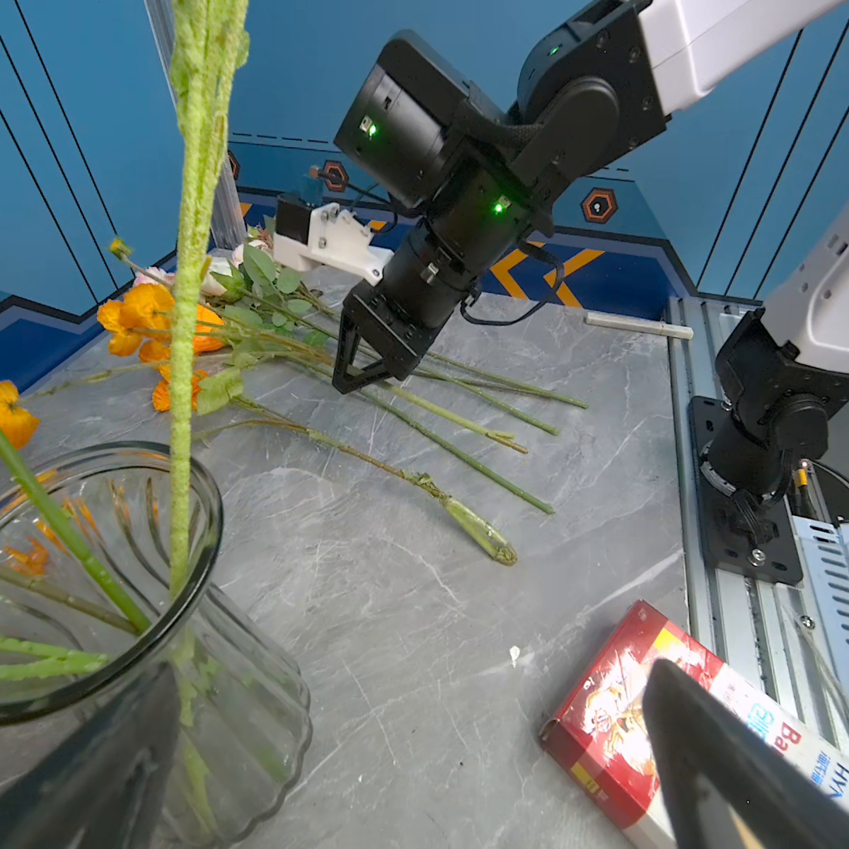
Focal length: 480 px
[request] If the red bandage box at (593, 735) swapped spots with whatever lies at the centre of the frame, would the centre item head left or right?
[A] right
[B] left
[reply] A
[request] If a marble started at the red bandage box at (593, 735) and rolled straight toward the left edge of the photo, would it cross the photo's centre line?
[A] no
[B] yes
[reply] B
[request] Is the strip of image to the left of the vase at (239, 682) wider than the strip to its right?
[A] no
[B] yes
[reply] A
